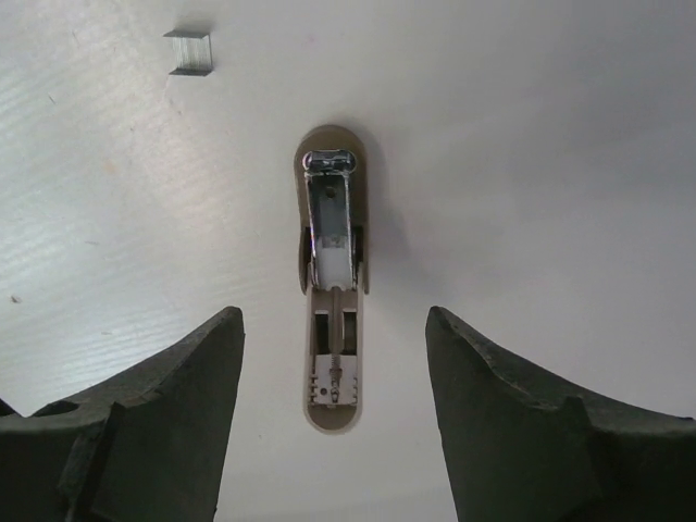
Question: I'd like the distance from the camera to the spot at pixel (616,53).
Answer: Looks like 16 cm.

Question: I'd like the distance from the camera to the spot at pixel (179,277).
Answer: Looks like 22 cm.

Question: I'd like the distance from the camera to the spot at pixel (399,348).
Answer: Looks like 24 cm.

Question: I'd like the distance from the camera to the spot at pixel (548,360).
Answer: Looks like 24 cm.

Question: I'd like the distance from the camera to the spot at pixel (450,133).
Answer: Looks like 17 cm.

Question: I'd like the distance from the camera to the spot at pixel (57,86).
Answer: Looks like 17 cm.

